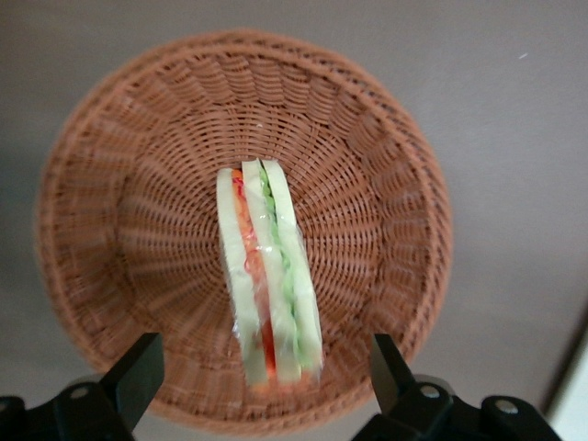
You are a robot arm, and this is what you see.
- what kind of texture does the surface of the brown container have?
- it has a woven, wicker-like texture.
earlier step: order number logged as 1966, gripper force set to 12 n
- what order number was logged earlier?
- the order number logged was 1966.
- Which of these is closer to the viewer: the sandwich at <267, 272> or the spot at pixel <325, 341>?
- the sandwich at <267, 272>
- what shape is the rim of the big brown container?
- round
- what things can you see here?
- a wrapped sandwich, a wicker basket, a grey surface and the black gripper fingers.
